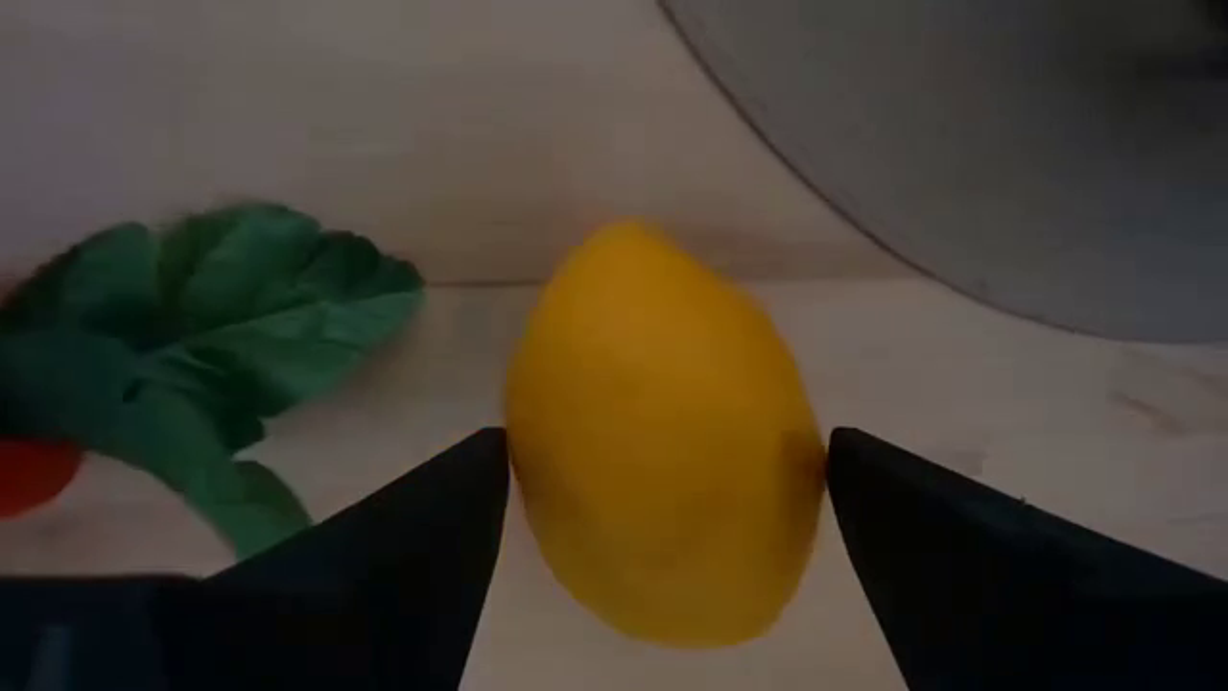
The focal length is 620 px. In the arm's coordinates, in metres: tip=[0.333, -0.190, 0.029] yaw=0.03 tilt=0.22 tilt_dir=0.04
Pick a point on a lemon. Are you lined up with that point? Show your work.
Lemon: at (661, 455)
Spot straight below the gripper: (675, 459)
Offset right in the image ≈ -0.005 m
Offset up in the image ≈ 0.006 m
Image right, in the arm's axes = (cos(yaw), sin(yaw)) = (cos(0.03), sin(0.03)) = (1.000, 0.030)
Image up, in the arm's axes = (-sin(yaw), cos(yaw)) = (-0.030, 1.000)
Move = offset right * image right + offset up * image up = -0.005 * (1.000, 0.030) + 0.006 * (-0.030, 1.000) = (-0.005, 0.006) m
Goal = tip + move = (0.333, -0.190) + (-0.005, 0.006) = (0.328, -0.184) m
Distance to move = sqrt((-0.005)^2 + 0.006^2) = 0.008 m
Lined up (within 0.02 m)? 0.008 < 0.02, so yes
